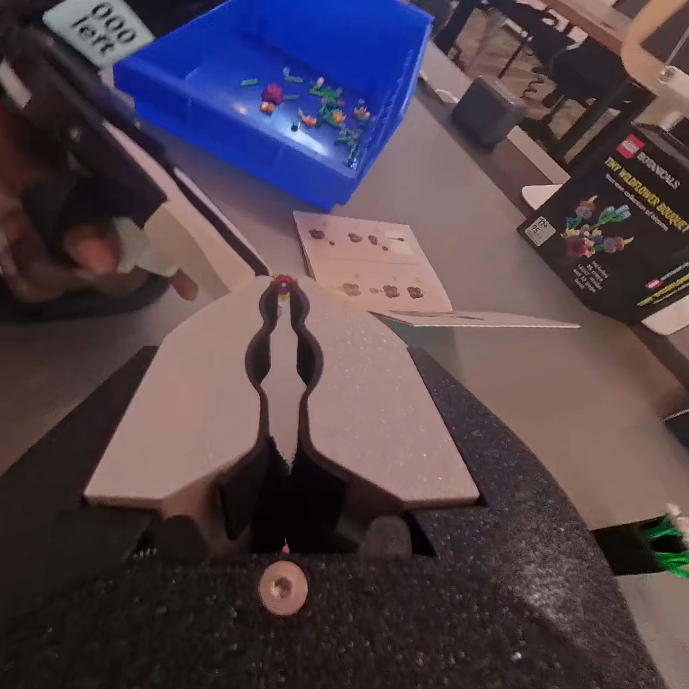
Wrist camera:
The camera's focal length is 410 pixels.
* **closest to lens, the spot at column 64, row 400 or the spot at column 473, row 125:** spot at column 64, row 400
* **the spot at column 514, row 60 distance from viewpoint (cm):** 313.2
* **the spot at column 621, row 604 observed depth (cm):** 6.2
* **the spot at column 514, row 60 ↔ the spot at column 473, row 125 distance (cm):** 338.0
* **the spot at column 332, row 482 to the spot at column 209, row 403 straight line (cm):** 2.8
* **Euclidean the spot at column 346, row 327–the spot at column 64, row 400 (cm):** 16.5
* **the spot at column 209, row 403 or the spot at column 346, row 327 farther away:** spot at column 346, row 327
* **distance camera to the spot at column 332, row 482 (cm):** 7.2
